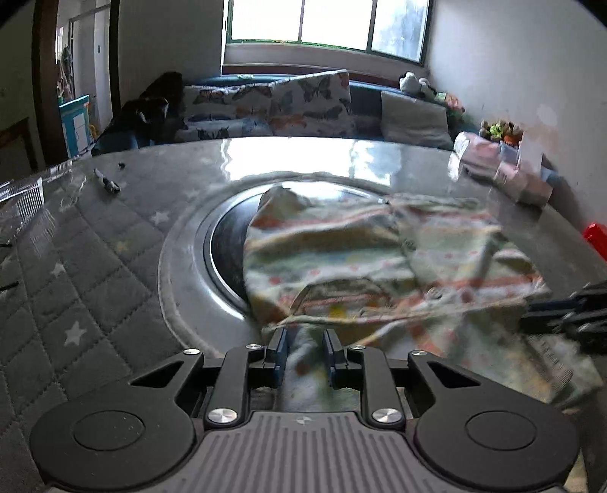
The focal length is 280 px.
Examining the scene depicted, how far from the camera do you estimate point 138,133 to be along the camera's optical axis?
1.10m

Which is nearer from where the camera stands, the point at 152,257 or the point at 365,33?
the point at 152,257

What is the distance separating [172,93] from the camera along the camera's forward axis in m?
1.38

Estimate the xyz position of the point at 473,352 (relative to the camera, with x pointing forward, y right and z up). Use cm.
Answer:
(16.5, 11.8, -6.0)

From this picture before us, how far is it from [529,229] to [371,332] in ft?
1.30

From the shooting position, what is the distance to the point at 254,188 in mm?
349

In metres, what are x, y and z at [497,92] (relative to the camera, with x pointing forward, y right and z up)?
(1.546, 1.562, 1.415)

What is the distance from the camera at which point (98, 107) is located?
260.4 cm

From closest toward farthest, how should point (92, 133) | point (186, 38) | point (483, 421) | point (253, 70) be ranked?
point (483, 421)
point (186, 38)
point (253, 70)
point (92, 133)

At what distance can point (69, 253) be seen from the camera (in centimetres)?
22.4

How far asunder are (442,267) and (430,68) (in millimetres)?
3156

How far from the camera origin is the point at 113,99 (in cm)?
143.2

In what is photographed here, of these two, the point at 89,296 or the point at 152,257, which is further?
the point at 152,257

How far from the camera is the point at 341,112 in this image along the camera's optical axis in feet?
5.58

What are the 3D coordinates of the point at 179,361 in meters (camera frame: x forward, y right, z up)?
(0.083, -0.042, -0.031)

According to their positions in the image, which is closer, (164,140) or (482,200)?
(482,200)

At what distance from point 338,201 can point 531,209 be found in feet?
1.42

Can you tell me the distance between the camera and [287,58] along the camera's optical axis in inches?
79.73

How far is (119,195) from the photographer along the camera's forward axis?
316mm

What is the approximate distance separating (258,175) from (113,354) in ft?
0.98

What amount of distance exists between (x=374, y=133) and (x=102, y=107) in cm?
355.9

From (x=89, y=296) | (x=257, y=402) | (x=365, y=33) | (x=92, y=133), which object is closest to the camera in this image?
(x=257, y=402)

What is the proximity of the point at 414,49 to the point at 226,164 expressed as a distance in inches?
123.67
